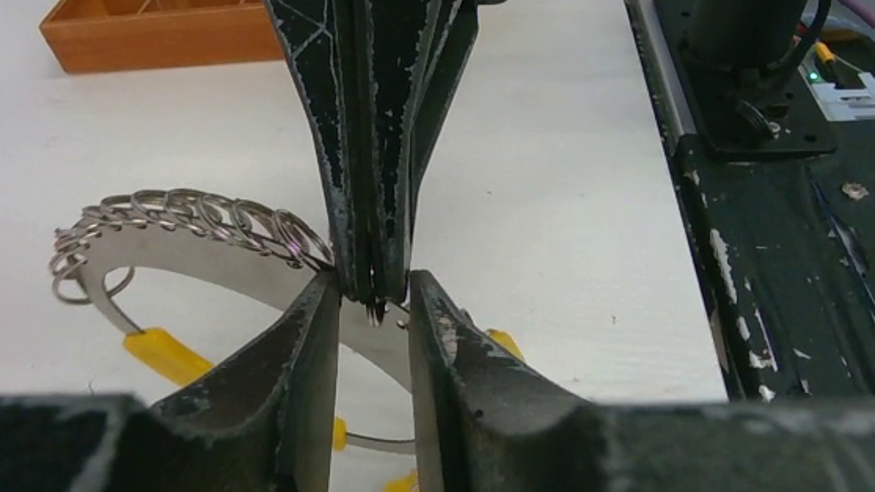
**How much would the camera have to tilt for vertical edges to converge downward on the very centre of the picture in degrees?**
39 degrees

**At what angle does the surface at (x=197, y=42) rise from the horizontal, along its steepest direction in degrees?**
87 degrees

